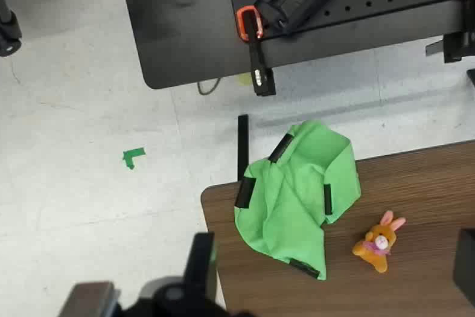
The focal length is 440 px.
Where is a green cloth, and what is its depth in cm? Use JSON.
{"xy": [294, 203], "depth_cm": 66.1}
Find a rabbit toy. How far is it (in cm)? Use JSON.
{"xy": [378, 240], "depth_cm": 64.6}
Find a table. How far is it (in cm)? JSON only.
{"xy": [449, 185], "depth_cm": 64.3}
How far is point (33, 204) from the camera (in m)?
1.56
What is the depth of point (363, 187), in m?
0.66
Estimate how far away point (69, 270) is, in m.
1.61
